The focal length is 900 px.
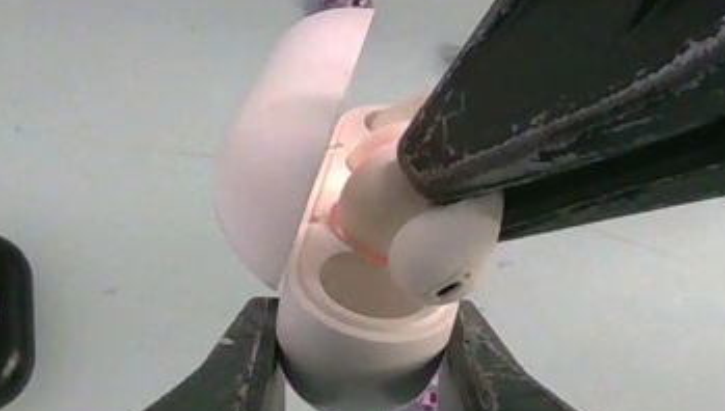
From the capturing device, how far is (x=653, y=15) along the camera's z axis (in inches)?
3.70

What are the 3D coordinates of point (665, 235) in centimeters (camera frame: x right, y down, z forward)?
(14.8, 1.5, 43.3)

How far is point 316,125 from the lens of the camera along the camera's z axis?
0.387 ft

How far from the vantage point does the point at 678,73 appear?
3.37 inches

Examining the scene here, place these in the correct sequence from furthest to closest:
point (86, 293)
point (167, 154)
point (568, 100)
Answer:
point (167, 154) → point (86, 293) → point (568, 100)

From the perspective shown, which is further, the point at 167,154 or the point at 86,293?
the point at 167,154

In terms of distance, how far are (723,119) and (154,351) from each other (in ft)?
0.938

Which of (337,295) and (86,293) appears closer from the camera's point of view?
(337,295)

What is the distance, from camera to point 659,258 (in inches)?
16.75

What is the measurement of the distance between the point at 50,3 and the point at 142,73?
0.054 m

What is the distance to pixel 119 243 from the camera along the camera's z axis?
361 mm

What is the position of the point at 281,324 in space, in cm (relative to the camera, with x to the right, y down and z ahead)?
(-1.1, 1.6, 12.0)

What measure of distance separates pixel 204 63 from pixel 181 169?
57mm

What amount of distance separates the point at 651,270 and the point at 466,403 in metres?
0.343

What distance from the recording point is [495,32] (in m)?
0.117

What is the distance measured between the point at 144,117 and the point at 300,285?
29.1 cm

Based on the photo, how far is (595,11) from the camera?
0.102m

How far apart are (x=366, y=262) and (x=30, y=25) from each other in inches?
12.85

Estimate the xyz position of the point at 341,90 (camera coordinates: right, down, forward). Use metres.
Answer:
(-0.003, -0.016, 0.124)

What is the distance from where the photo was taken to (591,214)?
0.110 metres

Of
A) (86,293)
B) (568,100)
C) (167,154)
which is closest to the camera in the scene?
(568,100)

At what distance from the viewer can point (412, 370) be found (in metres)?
0.118
